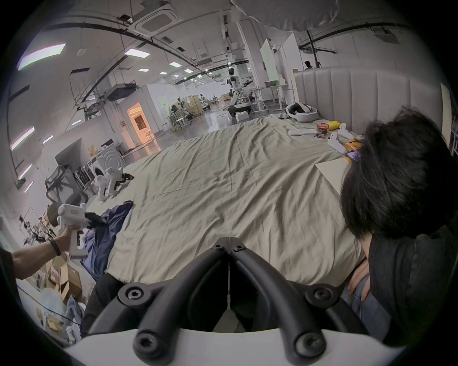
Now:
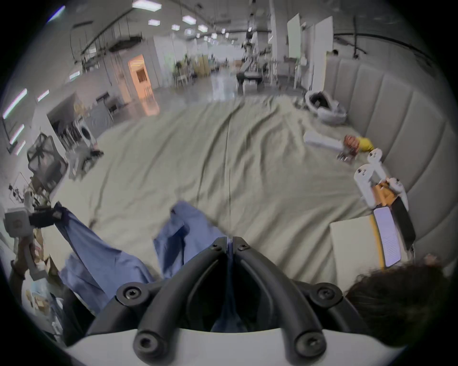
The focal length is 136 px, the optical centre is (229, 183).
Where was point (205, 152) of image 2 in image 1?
[226, 154]
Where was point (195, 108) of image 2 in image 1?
[207, 136]
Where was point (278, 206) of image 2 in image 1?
[280, 165]
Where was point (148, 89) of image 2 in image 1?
[149, 134]
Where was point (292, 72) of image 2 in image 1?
[276, 94]
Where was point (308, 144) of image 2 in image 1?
[292, 135]
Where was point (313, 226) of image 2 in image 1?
[304, 168]
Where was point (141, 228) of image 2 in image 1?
[194, 198]
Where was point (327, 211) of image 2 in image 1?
[311, 161]
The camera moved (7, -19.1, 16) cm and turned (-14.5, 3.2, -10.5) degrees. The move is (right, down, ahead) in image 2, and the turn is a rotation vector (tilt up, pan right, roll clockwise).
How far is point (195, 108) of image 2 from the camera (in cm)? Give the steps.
Match in image 1: (207, 136)
Lens distortion: too large to triangulate
Depth by eye ~ 70.9 cm
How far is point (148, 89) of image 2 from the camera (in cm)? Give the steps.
Match in image 1: (149, 134)
Lens distortion: too large to triangulate
Depth by eye ~ 492.0 cm
